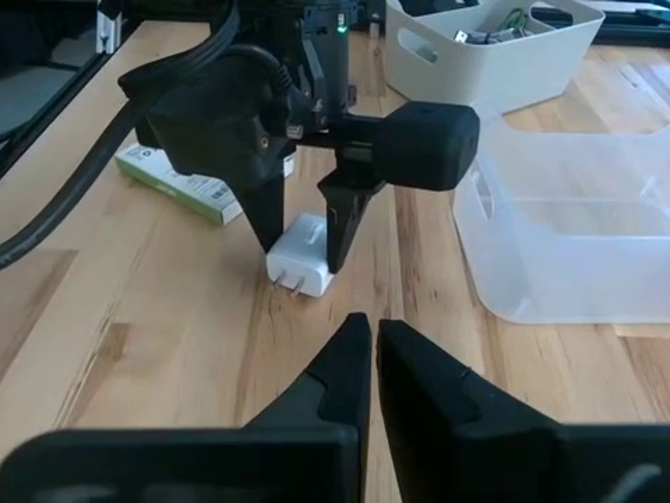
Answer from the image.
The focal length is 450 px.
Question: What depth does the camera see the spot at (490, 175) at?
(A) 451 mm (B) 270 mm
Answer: (B)

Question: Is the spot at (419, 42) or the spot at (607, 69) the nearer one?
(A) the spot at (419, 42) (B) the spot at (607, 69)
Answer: (A)

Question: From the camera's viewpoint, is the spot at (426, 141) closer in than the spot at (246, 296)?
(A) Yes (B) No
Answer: (A)

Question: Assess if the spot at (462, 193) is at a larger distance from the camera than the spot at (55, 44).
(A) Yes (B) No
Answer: (B)

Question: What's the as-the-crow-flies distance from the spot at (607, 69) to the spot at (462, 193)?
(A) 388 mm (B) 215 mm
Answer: (A)

